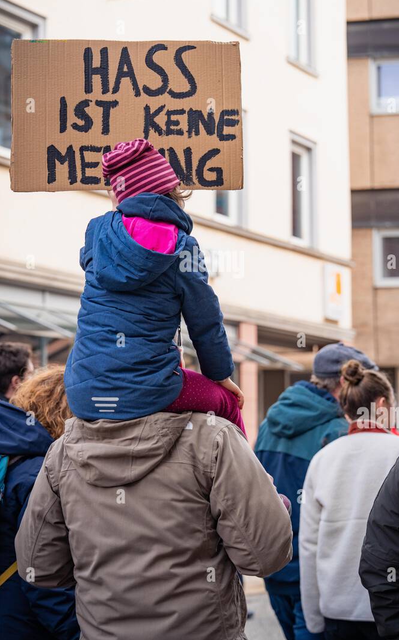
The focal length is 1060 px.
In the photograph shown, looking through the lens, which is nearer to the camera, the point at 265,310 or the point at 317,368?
the point at 317,368

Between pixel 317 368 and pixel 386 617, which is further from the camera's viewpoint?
pixel 317 368

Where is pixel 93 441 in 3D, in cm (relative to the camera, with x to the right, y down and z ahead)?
(-27, 31, 271)

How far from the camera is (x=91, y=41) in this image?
12.2ft

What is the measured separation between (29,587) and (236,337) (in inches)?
483

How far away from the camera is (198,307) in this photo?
2.77 meters

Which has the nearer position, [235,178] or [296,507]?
[235,178]

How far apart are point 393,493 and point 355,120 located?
18.1 metres

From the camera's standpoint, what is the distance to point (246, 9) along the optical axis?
52.5 feet

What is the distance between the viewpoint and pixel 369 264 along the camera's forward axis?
20348mm

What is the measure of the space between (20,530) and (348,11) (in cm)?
1950

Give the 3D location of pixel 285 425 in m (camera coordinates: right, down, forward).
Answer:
(0.42, 0.52, 5.25)

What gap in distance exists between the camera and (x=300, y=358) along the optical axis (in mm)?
20054

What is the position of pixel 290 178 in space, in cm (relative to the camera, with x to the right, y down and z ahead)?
(149, -230, 1719)

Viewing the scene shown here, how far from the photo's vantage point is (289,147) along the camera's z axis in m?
16.9

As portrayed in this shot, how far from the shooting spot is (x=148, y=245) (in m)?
2.72

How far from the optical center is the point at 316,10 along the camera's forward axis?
1792cm

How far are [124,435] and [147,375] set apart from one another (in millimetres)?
162

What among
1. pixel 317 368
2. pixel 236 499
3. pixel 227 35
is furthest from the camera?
pixel 227 35

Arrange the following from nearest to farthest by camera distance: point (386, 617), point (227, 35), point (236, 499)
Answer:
point (236, 499), point (386, 617), point (227, 35)

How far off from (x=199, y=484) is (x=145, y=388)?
284mm

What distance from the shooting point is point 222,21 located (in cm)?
1533

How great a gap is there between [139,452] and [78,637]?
1106 millimetres
